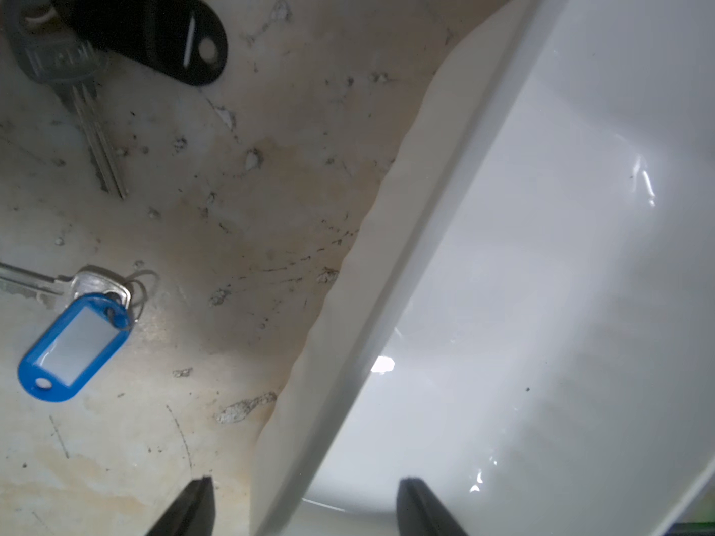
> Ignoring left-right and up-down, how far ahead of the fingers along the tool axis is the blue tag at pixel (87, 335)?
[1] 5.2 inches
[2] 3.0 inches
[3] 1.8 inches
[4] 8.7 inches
3
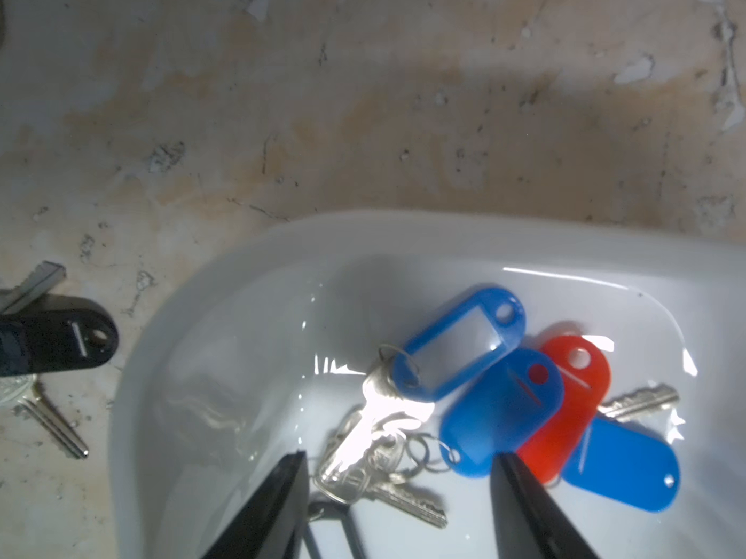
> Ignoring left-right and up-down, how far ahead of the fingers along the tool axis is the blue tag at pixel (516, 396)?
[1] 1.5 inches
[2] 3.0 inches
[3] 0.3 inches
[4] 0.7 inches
4
